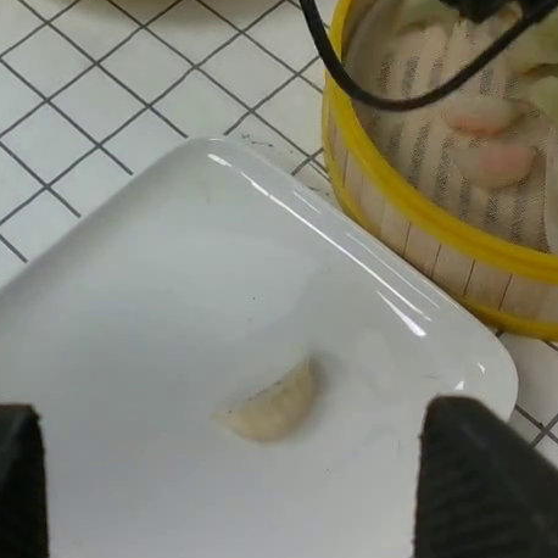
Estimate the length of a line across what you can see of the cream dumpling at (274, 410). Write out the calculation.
Real size ≈ 5.0 cm
Edge pixels: (238, 434), (320, 381)
Apparent size = √((320 − 238)² + (434 − 381)²) = 98 px
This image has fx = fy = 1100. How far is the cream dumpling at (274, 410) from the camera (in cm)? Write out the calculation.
Depth = focal length × real size / apparent size = 1100 × 5.0 / 98 = 56.1 cm
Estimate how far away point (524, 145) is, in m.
0.59
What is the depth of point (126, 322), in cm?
58.9
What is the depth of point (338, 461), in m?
0.54
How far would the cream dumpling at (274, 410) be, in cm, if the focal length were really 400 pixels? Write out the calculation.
Depth = focal length × real size / apparent size = 400 × 5.0 / 98 = 20.4 cm
